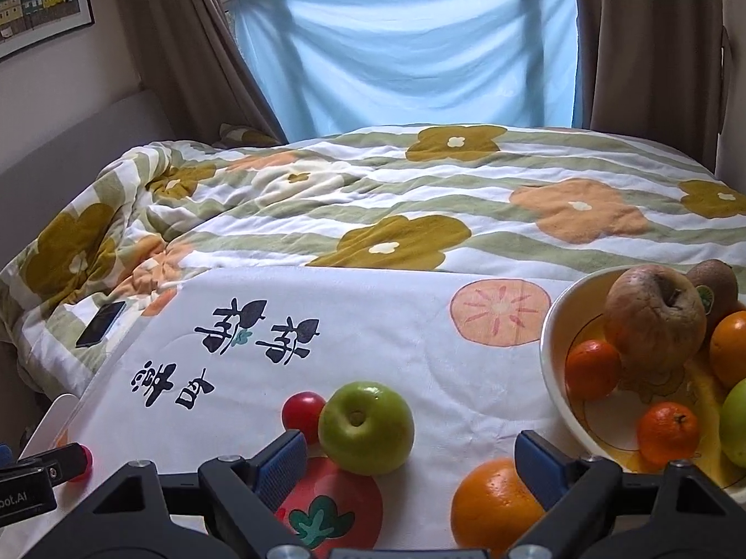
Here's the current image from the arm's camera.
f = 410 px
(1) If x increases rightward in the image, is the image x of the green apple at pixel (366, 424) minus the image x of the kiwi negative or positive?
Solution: negative
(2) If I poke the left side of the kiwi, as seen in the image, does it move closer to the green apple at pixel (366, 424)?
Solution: no
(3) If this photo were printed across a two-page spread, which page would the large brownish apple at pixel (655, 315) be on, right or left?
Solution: right
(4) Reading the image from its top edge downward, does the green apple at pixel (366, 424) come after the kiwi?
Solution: yes
